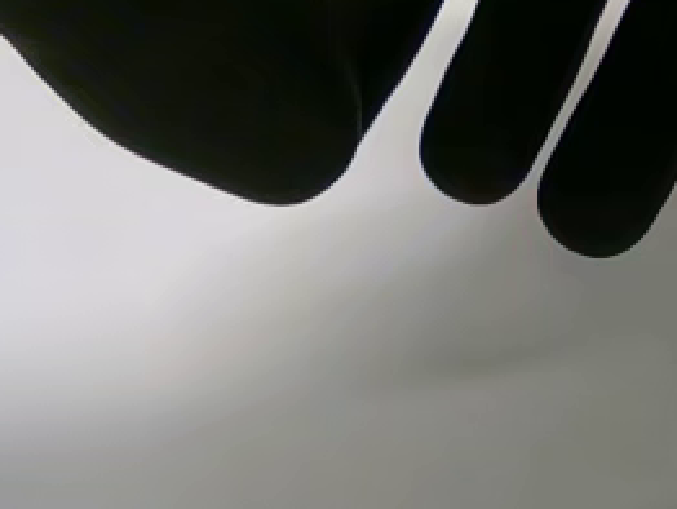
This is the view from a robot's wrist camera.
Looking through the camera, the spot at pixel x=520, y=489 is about 19 cm away.
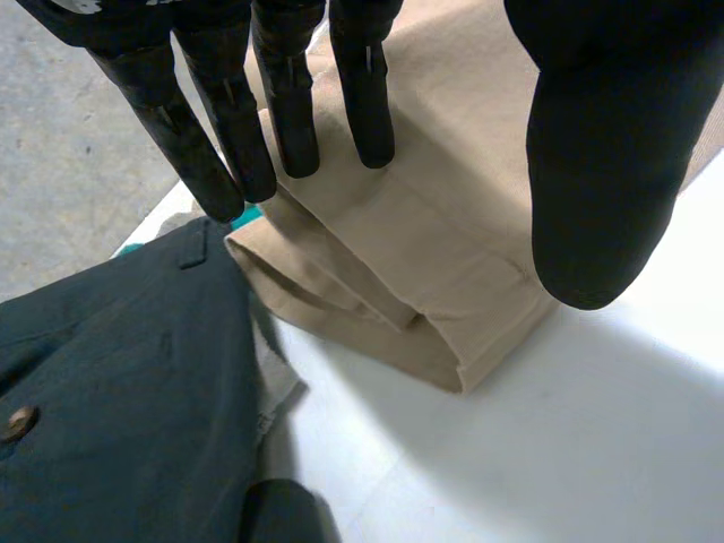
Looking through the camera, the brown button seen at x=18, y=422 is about 18 cm away.
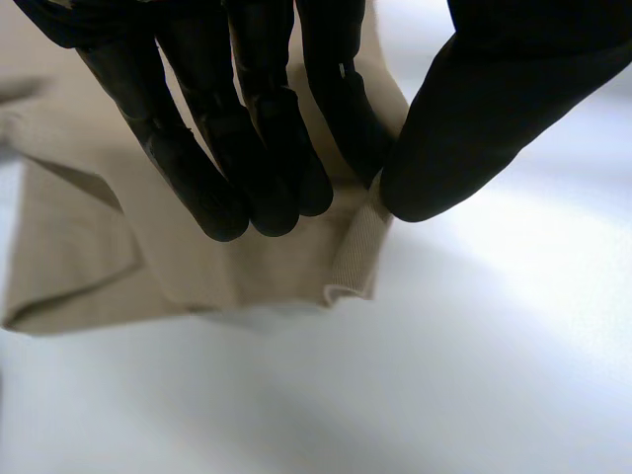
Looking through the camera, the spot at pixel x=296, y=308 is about 23 cm away.
